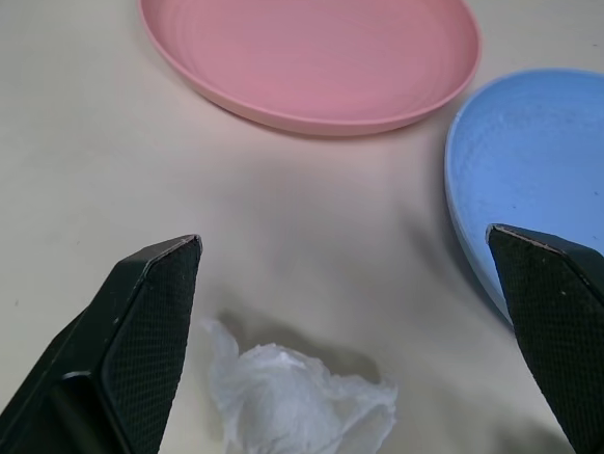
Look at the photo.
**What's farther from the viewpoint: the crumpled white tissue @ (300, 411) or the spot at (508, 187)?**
the spot at (508, 187)

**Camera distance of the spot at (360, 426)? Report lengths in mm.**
121 mm

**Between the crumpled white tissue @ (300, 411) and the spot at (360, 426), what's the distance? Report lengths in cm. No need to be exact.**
2 cm

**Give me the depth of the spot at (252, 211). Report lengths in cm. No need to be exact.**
18 cm

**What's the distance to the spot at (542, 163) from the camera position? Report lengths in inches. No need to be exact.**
8 in

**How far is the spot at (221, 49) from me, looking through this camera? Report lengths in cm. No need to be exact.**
23 cm

